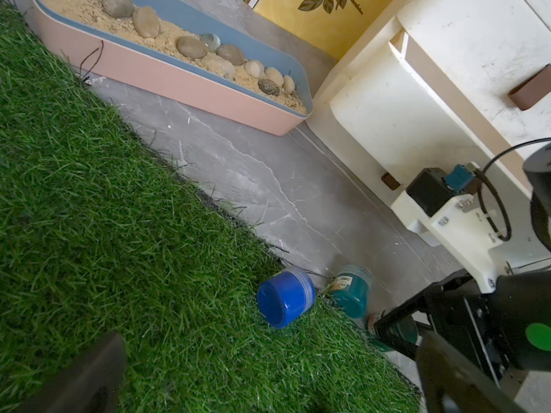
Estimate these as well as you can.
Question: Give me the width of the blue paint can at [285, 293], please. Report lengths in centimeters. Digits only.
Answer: 4

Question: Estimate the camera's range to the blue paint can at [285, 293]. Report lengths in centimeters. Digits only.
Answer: 22

